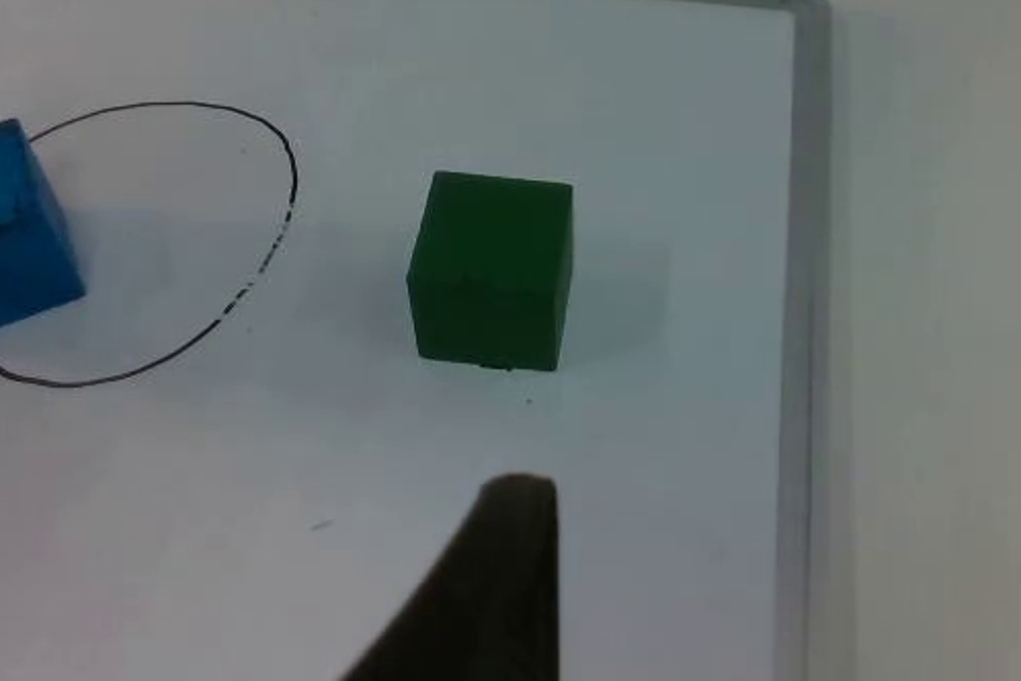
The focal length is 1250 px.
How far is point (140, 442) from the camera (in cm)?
42.4
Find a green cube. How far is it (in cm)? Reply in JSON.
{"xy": [495, 269], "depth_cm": 41.2}
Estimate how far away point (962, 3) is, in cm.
58.3
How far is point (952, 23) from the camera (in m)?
0.573
